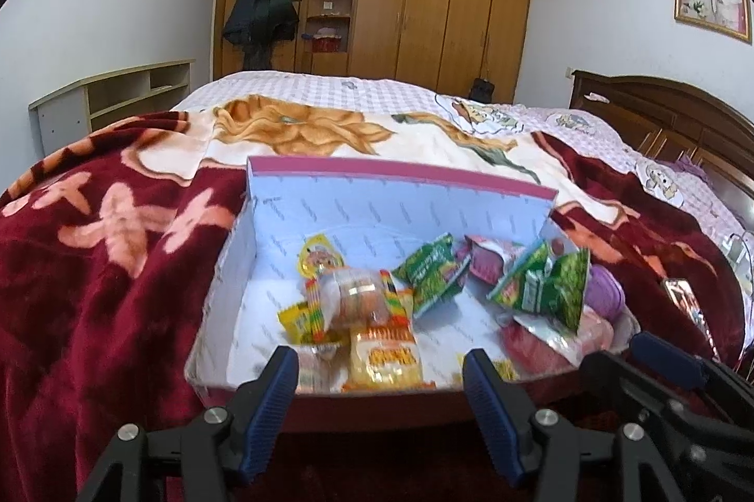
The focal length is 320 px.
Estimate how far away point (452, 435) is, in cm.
15.5
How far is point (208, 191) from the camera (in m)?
0.286
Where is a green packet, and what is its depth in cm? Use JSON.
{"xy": [433, 273], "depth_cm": 21.9}
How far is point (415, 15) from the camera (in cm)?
207.7
